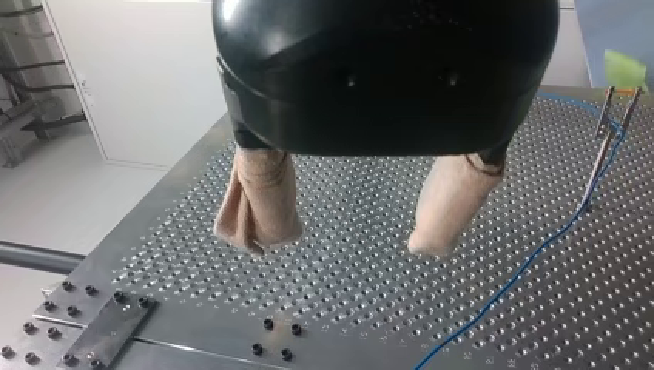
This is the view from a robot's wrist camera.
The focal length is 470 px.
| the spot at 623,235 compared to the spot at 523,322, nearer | spot at 523,322 |
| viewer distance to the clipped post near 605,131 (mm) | 548 |
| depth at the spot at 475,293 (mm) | 504 |
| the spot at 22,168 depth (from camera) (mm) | 2154 |
